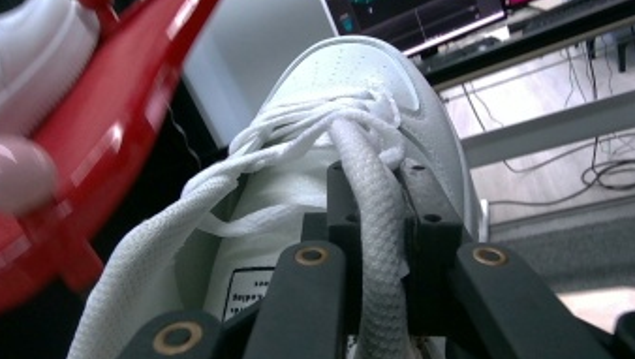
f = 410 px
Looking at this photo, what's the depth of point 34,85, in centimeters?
33.2 centimeters
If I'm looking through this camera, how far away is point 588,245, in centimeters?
135.9 centimeters
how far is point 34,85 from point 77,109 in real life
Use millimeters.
70 millimeters
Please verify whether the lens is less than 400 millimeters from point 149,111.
yep
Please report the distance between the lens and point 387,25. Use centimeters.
153.2 centimeters
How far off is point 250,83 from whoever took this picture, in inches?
68.0 inches
